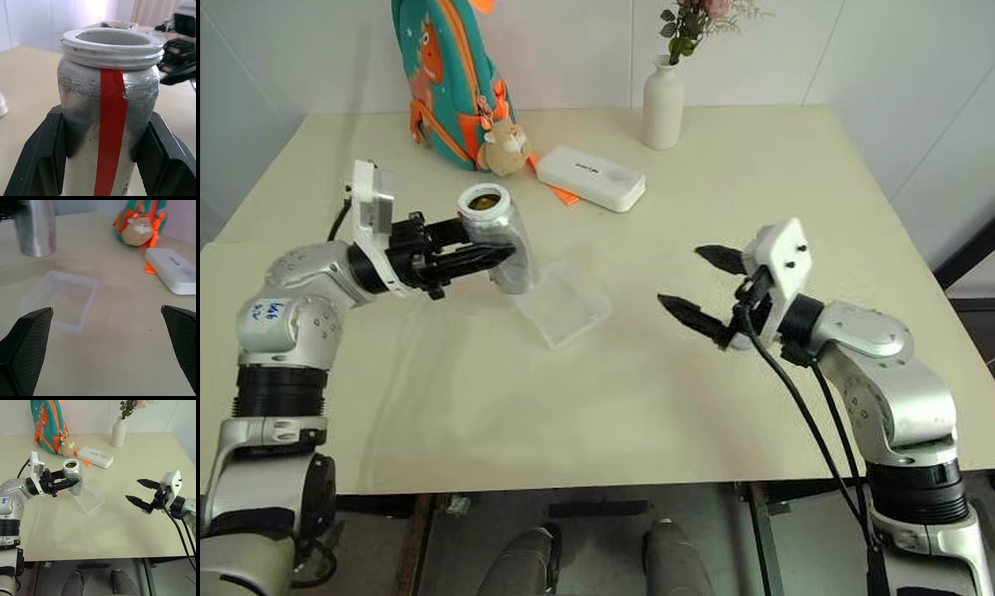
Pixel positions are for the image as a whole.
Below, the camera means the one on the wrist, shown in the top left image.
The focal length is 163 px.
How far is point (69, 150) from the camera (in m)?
0.079
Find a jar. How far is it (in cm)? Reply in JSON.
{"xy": [108, 122], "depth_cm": 6.2}
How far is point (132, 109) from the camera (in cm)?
6.0
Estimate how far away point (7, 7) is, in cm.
70.3
